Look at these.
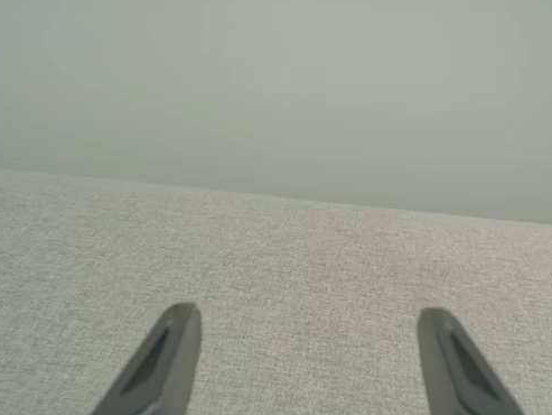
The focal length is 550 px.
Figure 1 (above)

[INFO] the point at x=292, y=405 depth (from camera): 0.26 m
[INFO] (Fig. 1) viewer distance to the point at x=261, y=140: 0.67 m
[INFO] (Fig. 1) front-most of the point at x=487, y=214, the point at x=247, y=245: The point at x=247, y=245
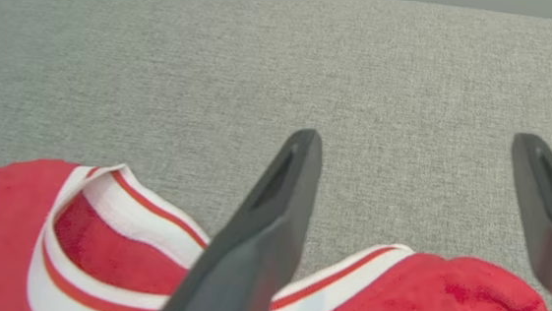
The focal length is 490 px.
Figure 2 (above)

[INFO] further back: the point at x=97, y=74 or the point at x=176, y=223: The point at x=97, y=74
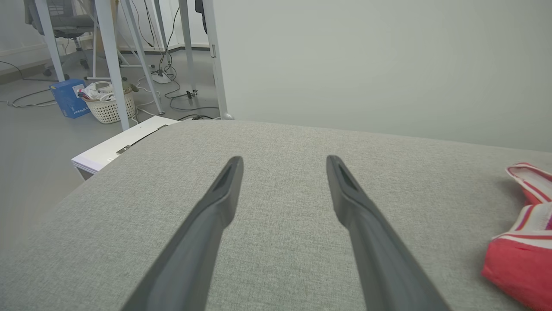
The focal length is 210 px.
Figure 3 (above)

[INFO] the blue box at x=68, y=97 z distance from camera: 1.16 m
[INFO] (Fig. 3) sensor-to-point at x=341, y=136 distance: 0.37 m
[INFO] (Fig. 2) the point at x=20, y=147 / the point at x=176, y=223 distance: 0.09 m
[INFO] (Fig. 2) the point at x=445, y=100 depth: 0.26 m
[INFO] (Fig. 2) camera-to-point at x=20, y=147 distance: 0.27 m
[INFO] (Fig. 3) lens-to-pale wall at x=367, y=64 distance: 0.51 m
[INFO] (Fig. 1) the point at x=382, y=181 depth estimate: 0.65 m
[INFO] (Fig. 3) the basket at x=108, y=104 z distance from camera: 1.10 m
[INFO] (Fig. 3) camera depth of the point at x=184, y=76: 1.87 m
